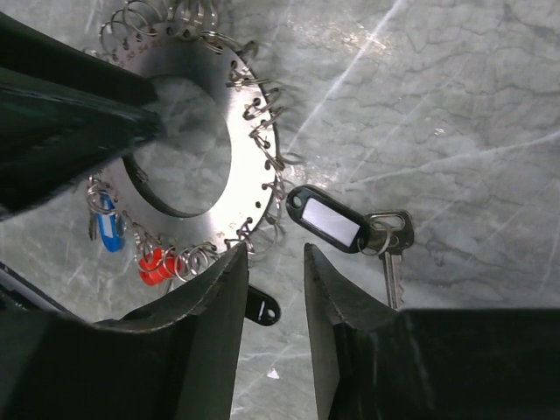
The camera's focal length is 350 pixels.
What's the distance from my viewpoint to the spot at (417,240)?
163mm.
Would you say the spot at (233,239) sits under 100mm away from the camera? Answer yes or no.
No.
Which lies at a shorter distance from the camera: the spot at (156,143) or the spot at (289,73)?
The spot at (289,73).
